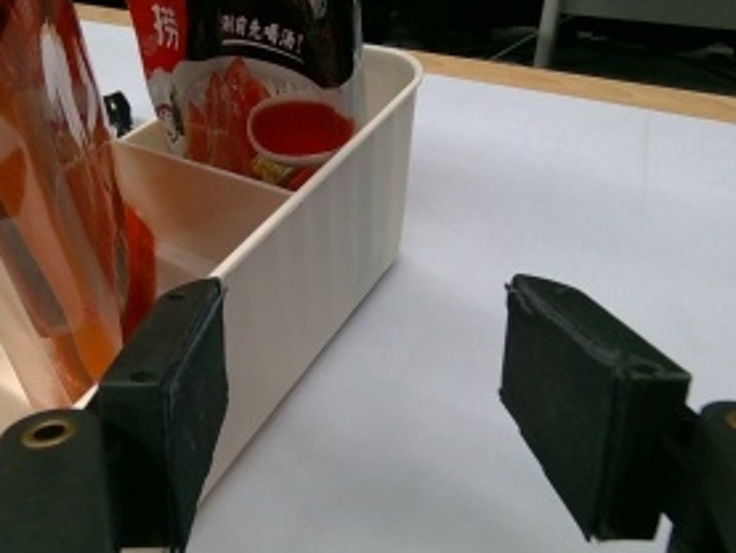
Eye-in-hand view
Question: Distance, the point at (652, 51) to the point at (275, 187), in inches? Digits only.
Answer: 82.6

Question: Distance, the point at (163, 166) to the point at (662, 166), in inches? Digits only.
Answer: 10.4

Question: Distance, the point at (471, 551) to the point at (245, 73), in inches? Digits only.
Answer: 7.1

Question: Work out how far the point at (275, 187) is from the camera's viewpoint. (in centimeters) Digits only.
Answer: 21.8

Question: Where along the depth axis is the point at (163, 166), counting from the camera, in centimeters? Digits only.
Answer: 24.4

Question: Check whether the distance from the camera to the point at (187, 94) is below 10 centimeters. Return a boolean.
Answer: false

